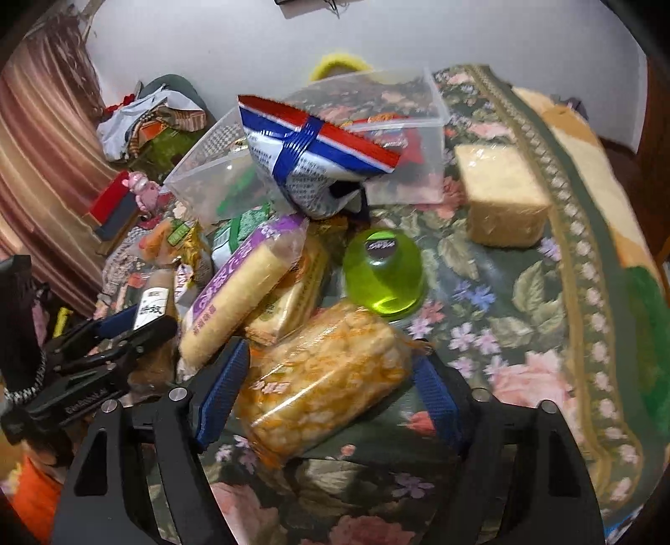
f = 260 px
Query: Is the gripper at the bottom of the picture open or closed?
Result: Open
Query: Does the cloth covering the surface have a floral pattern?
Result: Yes, it does
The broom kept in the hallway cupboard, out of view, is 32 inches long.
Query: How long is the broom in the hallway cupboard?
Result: 32 inches
Query: Guess how far the bin located at (401, 100) is from the lens. In mm, please.
Result: 235 mm.
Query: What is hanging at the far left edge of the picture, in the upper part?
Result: A striped brown curtain
Query: how far away is the wrapped pale cake block located at (502, 198) from the spot at pixel (380, 385)
In mm, please.
Result: 118 mm.
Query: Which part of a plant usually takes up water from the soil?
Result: The roots
